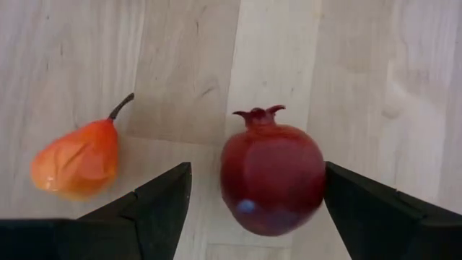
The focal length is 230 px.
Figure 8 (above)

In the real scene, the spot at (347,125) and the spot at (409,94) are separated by 5.0 cm, point to point.
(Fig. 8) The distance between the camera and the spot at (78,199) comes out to 9.3 cm.
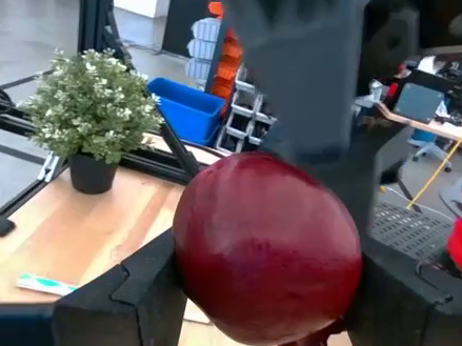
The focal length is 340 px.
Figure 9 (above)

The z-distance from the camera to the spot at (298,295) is 6.9 cm.
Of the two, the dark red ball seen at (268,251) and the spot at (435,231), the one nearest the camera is the dark red ball seen at (268,251).
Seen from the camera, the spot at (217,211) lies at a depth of 7.3 cm.
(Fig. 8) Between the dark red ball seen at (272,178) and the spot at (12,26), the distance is 14.1 cm.
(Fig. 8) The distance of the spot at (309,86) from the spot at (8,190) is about 16.3 cm.
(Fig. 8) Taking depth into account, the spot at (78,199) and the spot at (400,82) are 18.9 cm apart.
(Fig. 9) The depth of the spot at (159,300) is 7.0 cm.
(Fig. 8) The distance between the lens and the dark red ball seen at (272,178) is 9.1 cm.
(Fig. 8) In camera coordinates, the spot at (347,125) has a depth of 14.1 cm.
